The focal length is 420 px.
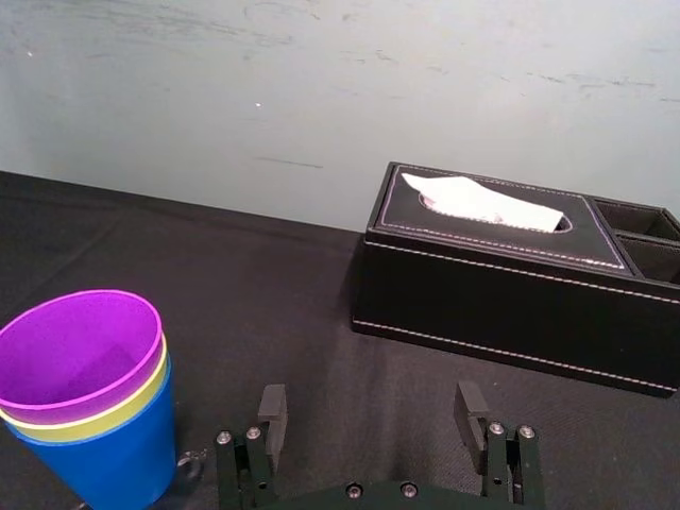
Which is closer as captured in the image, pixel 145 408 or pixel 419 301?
pixel 145 408

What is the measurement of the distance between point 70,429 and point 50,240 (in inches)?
12.33

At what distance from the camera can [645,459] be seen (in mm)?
265

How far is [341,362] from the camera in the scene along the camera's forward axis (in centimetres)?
30.9

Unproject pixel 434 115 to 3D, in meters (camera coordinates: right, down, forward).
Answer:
(0.134, -0.219, 0.623)

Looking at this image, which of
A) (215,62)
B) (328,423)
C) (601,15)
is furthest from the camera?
(215,62)

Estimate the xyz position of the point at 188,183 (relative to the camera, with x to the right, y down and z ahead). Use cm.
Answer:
(-29.0, -14.6, 77.9)

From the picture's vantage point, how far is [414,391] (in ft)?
0.96

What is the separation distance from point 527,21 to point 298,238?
41.3cm

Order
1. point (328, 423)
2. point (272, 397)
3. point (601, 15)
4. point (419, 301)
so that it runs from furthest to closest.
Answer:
point (601, 15), point (419, 301), point (328, 423), point (272, 397)

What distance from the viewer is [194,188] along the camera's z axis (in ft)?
2.57

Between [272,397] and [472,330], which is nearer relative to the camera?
[272,397]

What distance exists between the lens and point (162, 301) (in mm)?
343

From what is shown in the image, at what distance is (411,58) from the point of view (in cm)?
58.6

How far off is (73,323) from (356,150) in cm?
54.9

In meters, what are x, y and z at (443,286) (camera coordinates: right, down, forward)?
(0.069, 0.017, 0.290)

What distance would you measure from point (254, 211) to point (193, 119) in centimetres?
18.9

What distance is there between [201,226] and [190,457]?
10.12 inches

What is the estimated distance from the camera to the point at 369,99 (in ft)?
2.06

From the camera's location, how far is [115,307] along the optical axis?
0.20m

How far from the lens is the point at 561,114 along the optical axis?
1.922 feet

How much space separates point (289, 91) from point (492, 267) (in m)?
0.49

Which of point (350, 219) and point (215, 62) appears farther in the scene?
point (350, 219)
